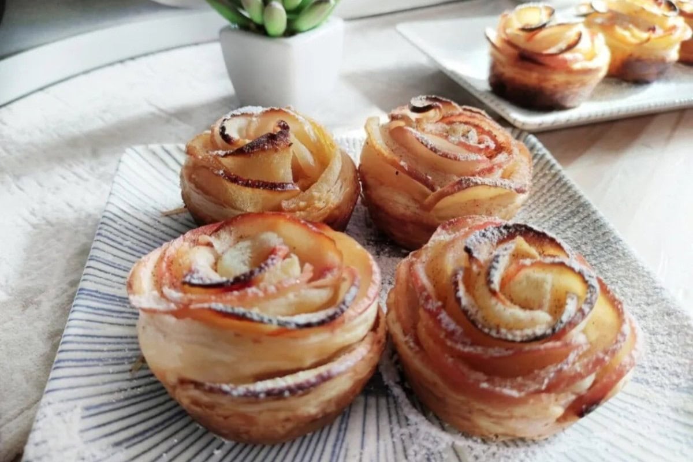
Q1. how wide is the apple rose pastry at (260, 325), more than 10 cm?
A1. No.

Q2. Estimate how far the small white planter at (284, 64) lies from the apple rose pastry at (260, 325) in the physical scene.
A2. 20.5 cm.

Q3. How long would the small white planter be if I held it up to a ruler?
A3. 5.8 cm.

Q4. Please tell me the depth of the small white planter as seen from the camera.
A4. 47.4 cm.

